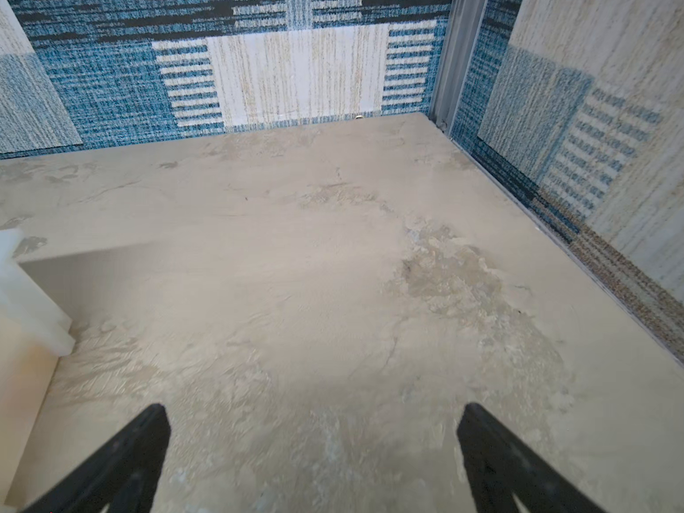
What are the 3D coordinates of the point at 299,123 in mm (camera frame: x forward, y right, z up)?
(471, -69, 198)

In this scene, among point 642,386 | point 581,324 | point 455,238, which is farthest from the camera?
point 455,238

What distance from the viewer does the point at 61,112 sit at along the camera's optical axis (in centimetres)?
38.1

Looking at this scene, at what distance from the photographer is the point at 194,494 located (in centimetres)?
14.9

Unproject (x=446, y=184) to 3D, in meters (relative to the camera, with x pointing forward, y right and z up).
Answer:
(0.347, 0.114, 0.076)

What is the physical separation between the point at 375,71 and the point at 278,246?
32.3 cm

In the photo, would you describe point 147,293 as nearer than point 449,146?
Yes

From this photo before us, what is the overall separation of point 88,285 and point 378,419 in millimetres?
248

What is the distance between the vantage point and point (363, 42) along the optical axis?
0.42 meters

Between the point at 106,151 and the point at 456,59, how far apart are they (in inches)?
19.86

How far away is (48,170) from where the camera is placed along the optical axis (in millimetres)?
344

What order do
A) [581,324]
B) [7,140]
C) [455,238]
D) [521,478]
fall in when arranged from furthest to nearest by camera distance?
[7,140]
[455,238]
[581,324]
[521,478]

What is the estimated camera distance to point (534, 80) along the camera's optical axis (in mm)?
353

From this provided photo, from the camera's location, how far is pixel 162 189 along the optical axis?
32.3cm

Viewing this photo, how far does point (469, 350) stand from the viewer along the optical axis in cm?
21.5

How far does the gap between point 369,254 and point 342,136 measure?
21.7 cm

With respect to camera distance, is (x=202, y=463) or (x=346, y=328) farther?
(x=346, y=328)

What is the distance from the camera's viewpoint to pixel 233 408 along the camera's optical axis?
17.8cm

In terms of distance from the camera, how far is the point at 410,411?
184 millimetres

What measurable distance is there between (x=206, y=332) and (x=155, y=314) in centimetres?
4.7

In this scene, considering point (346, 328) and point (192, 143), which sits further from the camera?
point (192, 143)

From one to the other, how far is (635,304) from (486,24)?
347mm

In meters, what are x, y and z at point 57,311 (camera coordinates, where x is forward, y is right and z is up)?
(0.183, -0.190, -0.034)
